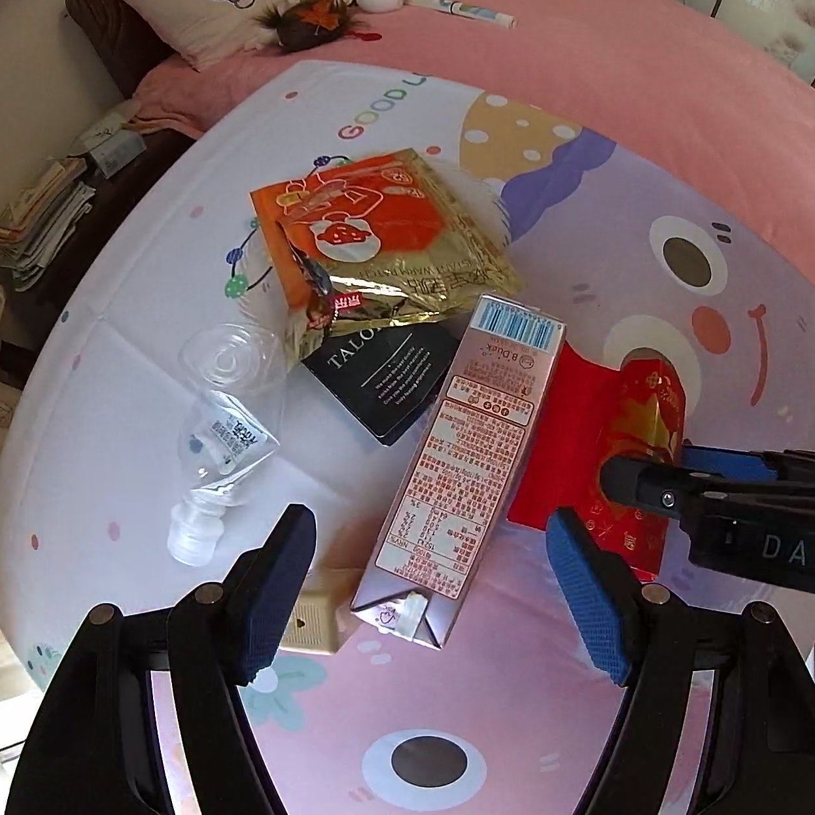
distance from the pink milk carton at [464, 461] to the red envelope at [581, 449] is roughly 6.9 cm
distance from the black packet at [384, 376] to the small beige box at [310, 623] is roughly 11.7 cm
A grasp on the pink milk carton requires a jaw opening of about 3.7 cm.
